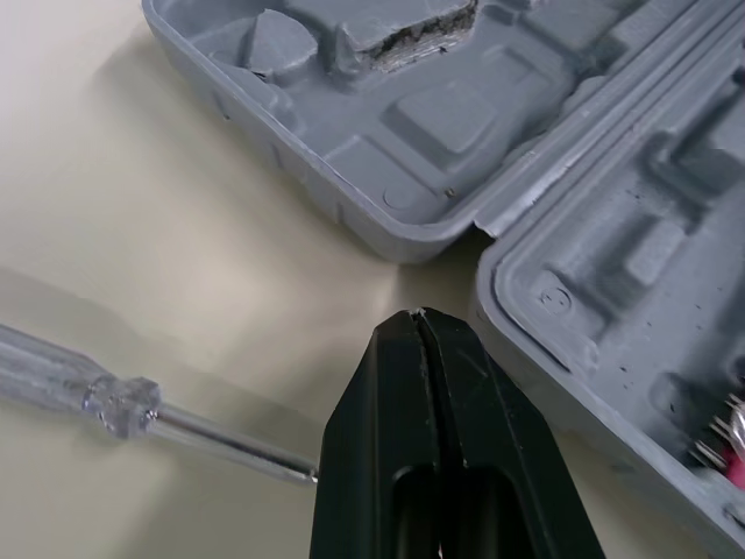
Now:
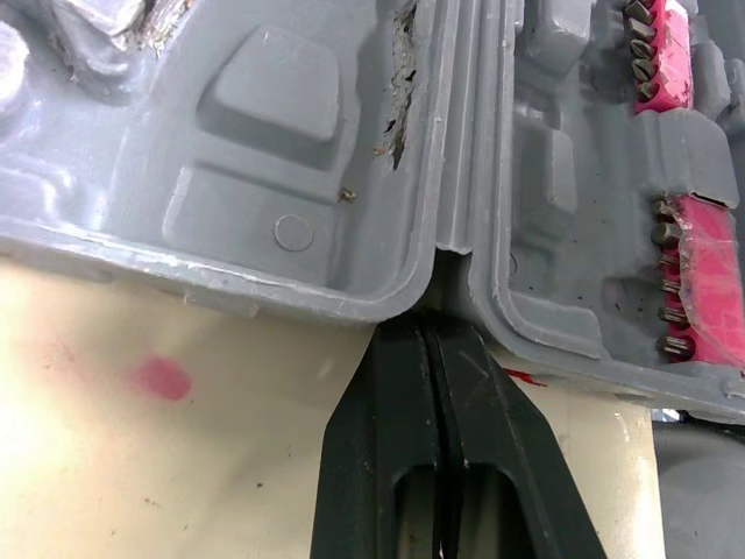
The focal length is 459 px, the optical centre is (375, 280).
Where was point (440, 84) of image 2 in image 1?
moved
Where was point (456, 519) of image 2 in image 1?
on the gripper
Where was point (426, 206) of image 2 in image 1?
moved
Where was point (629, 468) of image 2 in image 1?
out of view
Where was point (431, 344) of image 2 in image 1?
on the gripper
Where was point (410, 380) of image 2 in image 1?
on the gripper
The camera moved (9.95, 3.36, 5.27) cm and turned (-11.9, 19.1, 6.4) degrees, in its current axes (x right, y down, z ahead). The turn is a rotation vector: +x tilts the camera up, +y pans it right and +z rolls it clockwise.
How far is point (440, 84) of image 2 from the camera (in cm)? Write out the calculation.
Same point in image 1: it moved, so can't triangulate
Estimated depth ≈ 8.9 cm
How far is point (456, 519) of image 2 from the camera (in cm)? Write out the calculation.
Same point in image 1: it moves with the camera, so can't triangulate
Estimated depth ≈ 6.1 cm
